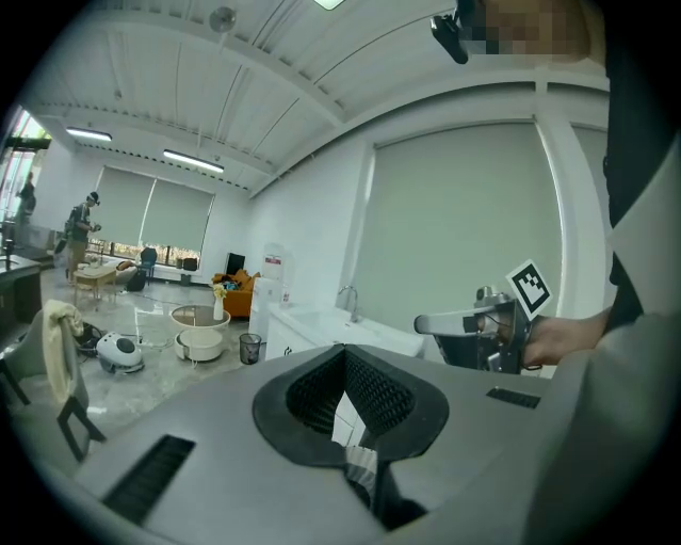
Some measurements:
Of the two, the point at (203,214) and the point at (315,307), the farther is the point at (203,214).
Seen from the camera, the point at (219,354) lies further off than the point at (463,301) by about 0.48 metres.
The depth of the point at (384,345) is 0.95 metres.
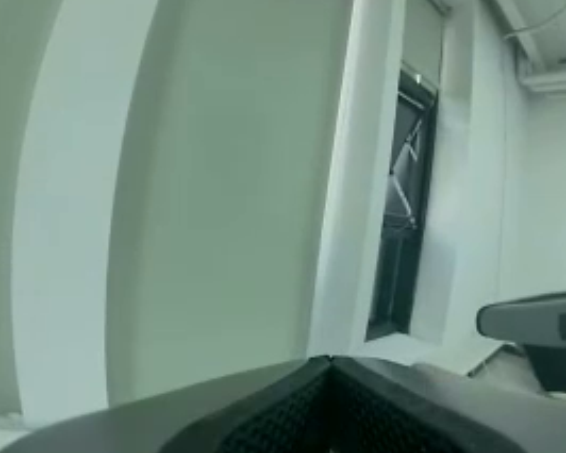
Of the two, the point at (320,322) and the point at (513,164), the farther is the point at (513,164).
Seen from the camera, the point at (109,307) lies further off than the point at (41,349) by about 0.25 metres.
The depth of the point at (490,313) is 0.20 metres.
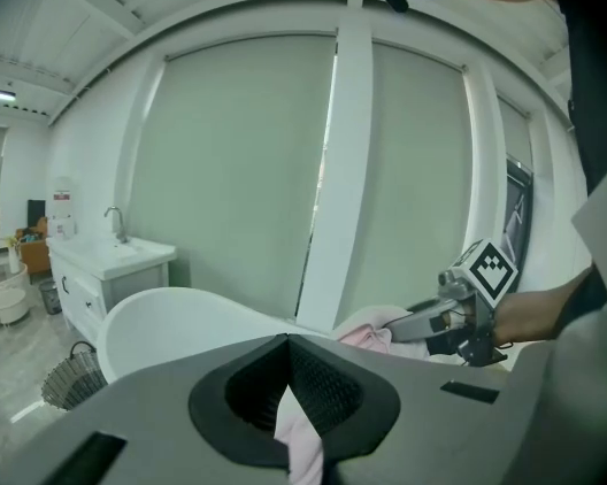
Of the two, the point at (138,340) and the point at (246,313), the farther is the point at (246,313).
Seen from the camera, the point at (179,228) lies further off than the point at (348,148) by about 0.28 metres.
The depth of the point at (337,271) is 0.87 metres.
